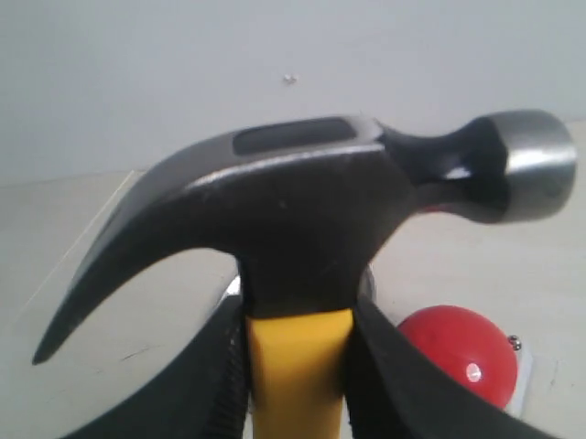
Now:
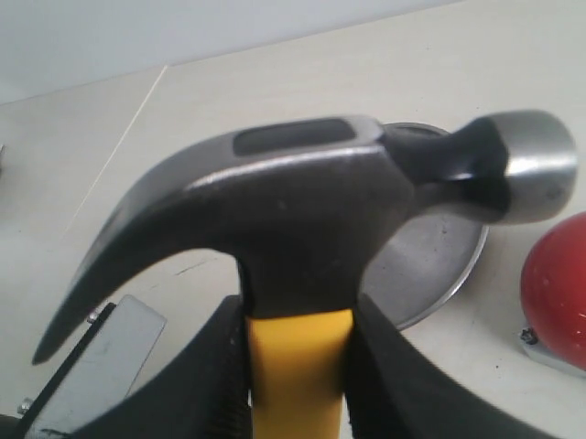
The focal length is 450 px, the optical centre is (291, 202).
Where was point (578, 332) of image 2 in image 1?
hidden
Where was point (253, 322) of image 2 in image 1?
on the gripper
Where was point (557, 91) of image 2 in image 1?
[427, 219]
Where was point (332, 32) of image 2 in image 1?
hidden
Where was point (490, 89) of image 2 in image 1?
hidden
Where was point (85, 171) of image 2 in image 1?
[43, 262]
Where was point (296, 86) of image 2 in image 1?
hidden
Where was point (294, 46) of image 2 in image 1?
hidden
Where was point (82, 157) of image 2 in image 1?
[42, 249]
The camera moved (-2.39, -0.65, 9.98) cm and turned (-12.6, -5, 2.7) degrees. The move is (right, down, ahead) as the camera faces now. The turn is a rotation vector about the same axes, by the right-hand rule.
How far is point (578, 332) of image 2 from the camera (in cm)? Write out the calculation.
In image 1: hidden, so can't triangulate
Estimated depth ≈ 21.7 cm
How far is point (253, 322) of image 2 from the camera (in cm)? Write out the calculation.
In image 1: it moves with the camera, so can't triangulate
Estimated depth ≈ 9.4 cm
